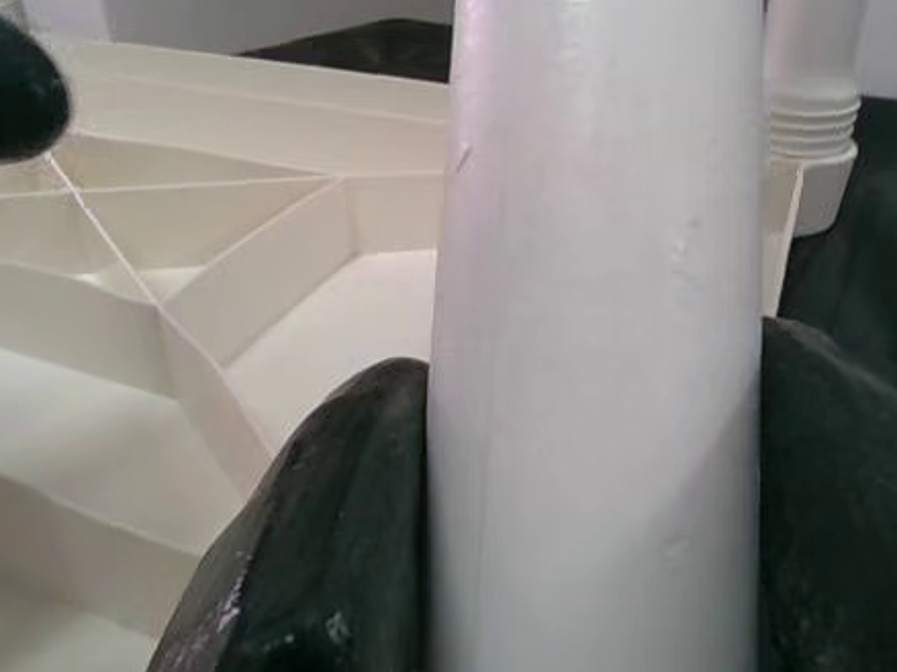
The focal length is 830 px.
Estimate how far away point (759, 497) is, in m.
0.076
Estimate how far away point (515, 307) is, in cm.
7.6
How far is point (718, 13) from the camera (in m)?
0.082
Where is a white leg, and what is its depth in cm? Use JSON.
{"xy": [593, 419], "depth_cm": 7.2}
